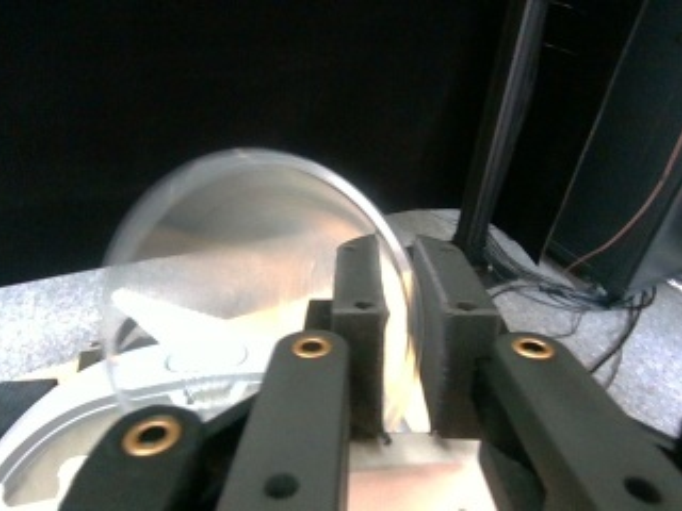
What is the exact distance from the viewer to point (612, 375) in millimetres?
1380

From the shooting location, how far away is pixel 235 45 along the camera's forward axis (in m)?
1.157

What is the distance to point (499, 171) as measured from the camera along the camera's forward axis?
1537 mm

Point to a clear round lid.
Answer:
(250,265)

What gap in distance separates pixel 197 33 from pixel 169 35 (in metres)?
0.064

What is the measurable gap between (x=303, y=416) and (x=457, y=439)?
39 mm

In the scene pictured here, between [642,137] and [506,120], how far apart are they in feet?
1.263

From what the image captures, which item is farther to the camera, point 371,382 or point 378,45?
point 378,45

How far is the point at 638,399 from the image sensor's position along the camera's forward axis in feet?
4.296

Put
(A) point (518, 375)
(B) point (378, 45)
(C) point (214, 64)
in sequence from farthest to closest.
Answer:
(B) point (378, 45) → (C) point (214, 64) → (A) point (518, 375)

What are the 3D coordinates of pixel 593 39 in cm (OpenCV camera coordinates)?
(68.5, -58.7, 123.4)

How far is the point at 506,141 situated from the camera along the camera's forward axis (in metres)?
1.470

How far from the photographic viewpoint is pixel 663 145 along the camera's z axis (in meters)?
1.282

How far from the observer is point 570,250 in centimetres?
164.3

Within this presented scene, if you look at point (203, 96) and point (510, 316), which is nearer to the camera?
point (203, 96)

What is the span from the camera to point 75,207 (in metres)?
1.235

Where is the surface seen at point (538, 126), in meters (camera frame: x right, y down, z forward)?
(0.621, -0.406, 1.443)

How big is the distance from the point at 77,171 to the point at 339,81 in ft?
2.423
